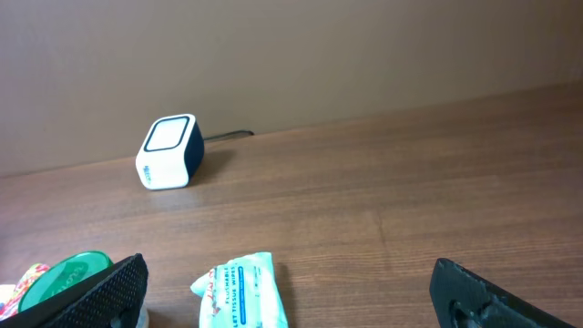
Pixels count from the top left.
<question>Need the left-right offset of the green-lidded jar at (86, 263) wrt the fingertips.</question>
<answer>6.7 in to the left</answer>
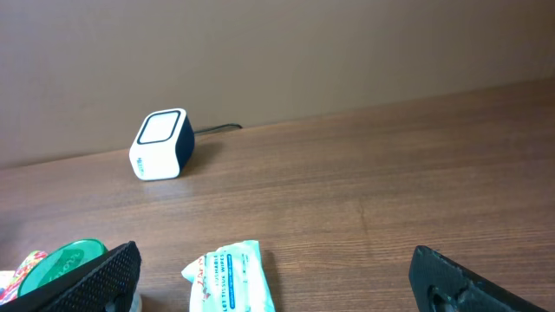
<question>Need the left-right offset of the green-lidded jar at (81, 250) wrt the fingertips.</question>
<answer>6.7 in to the left</answer>
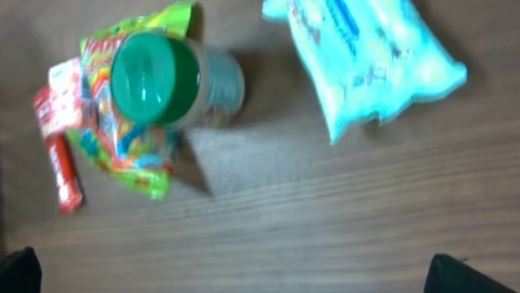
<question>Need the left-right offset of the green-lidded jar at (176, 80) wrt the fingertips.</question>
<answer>1.4 in to the left</answer>
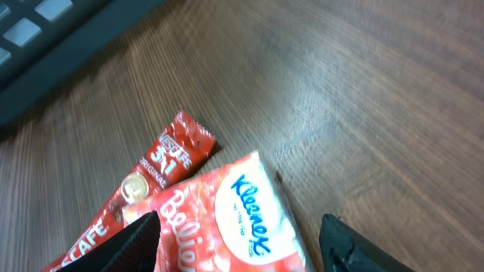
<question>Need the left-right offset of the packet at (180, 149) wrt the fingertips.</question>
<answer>1.4 in to the left</answer>
